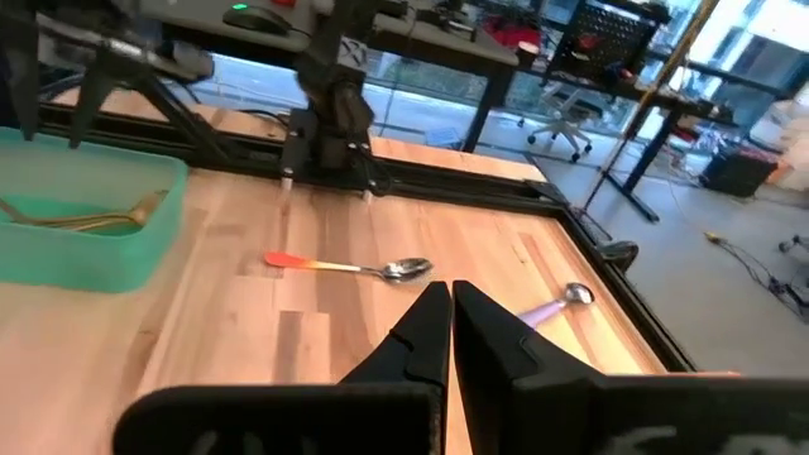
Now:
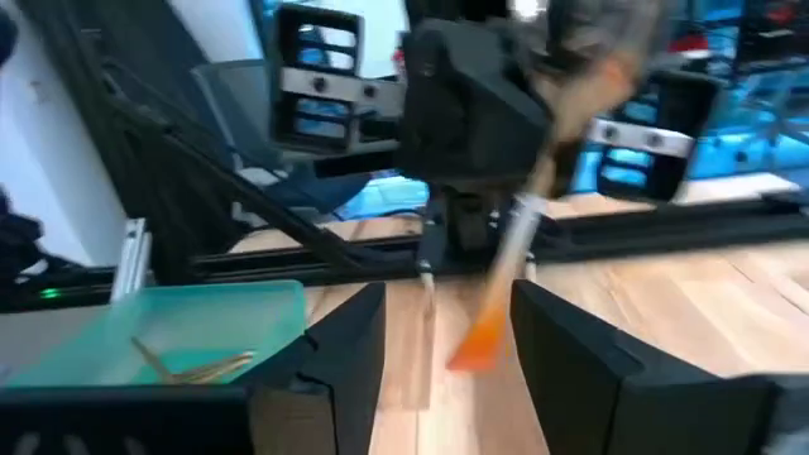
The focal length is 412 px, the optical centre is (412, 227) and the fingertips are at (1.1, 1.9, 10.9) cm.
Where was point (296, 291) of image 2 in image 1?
[178, 169]
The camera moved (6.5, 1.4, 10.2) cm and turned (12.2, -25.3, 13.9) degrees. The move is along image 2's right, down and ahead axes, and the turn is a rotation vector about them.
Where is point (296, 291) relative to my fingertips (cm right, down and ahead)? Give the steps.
Match in image 1: (178, 169)
Lens distortion: small
Corrected for the turn = (178, 169) rotated by (-12.2, 25.3, -13.9) degrees = (384, 290)
Disparity in x = 384 - 296 = 88 px
Pixels from centre = 384 - 412 = -28 px
Depth = (focal length × move right - pixels from centre × move ahead) / disparity = (412 × 6.5 - (-28) × 10.2) / 88 = (2678 - (-285.6)) / 88 = 2963.6 / 88 = 33.7 cm
Right of the camera = (x - centre x) × depth / focal length = (296 - 412) × 33.7 / 412 = -9.5 cm
Down from the camera = (y - centre y) × depth / focal length = (291 - 227) × 33.7 / 412 = 5.2 cm
From the fingertips = (right, down, depth) - fingertips = (-9.5, 5.2, 33.7) - (1.1, 1.9, 10.9) = (-10.6, 3.3, 22.8) cm
Between the fingers? no
